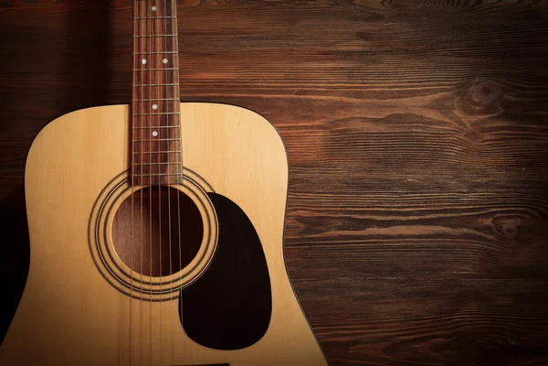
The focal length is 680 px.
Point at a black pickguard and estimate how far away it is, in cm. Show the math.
Location: (230, 286)
Edge pixels: (221, 349), (239, 208)
Size in the image = √((239 - 221)² + (349 - 208)²) = 142 px
True size ≈ 15.5 cm
Distance = focal length × true size / size in the image = 680 × 15.5 / 142 = 74.2 cm
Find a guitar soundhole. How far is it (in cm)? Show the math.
Location: (157, 231)
Edge pixels: (121, 258), (194, 203)
Size in the image = √((194 - 121)² + (258 - 203)²) = 91 px
True size ≈ 10.6 cm
Distance = focal length × true size / size in the image = 680 × 10.6 / 91 = 79.2 cm
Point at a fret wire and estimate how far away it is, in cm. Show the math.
Location: (158, 174)
Edge pixels: (133, 175), (181, 174)
Size in the image = √((181 - 133)² + (175 - 174)²) = 48 px
True size ≈ 5.3 cm
Distance = focal length × true size / size in the image = 680 × 5.3 / 48 = 75.1 cm
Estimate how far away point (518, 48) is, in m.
0.943
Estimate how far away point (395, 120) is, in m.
0.928
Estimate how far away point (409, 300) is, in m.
0.906
